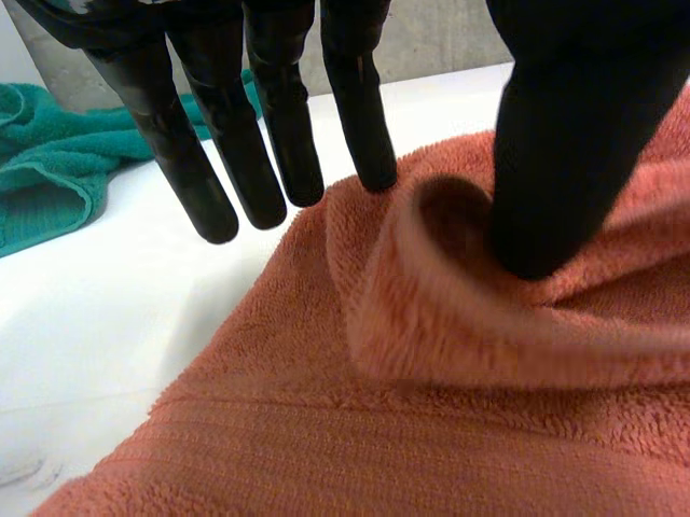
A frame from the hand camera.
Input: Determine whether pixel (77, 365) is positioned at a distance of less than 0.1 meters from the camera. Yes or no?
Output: No.
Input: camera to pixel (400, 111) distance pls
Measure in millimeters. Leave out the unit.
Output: 454
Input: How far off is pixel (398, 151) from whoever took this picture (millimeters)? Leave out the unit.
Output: 342
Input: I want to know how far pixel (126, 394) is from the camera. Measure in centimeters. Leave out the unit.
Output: 15.9
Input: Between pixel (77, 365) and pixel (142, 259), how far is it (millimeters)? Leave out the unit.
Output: 86
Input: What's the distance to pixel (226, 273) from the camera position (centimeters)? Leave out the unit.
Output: 22.1
